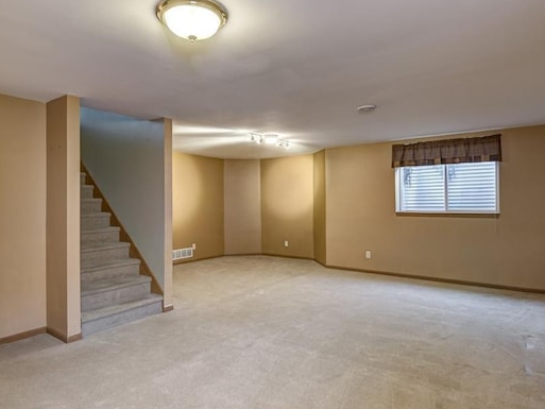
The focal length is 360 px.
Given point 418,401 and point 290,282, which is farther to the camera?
point 290,282

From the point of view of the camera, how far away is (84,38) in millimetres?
2058

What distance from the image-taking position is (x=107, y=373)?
8.63ft

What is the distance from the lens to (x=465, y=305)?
4495mm

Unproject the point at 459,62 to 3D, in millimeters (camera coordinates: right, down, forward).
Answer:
(1352, -1038, 2659)

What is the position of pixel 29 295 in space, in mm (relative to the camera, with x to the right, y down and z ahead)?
(-2359, 885, 3309)

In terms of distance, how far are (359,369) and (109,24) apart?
2.88 meters

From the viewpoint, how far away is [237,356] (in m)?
2.96

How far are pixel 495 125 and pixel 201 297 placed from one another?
15.1 feet

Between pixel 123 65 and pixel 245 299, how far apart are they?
323cm

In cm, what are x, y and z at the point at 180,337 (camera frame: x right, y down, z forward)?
(-89, 126, 336)

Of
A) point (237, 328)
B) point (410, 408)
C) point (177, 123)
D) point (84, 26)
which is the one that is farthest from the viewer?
point (177, 123)

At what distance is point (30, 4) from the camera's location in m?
1.67

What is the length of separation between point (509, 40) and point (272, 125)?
2830mm

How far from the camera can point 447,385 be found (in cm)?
258

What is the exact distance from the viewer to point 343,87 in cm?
316

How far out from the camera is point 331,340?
334 cm

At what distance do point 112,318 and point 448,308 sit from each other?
3804 millimetres

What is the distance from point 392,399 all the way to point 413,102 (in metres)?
2.75

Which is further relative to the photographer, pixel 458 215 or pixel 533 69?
pixel 458 215

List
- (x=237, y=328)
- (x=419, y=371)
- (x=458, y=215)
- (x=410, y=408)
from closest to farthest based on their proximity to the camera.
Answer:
(x=410, y=408)
(x=419, y=371)
(x=237, y=328)
(x=458, y=215)

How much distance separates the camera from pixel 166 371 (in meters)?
2.69

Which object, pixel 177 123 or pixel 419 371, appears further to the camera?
pixel 177 123
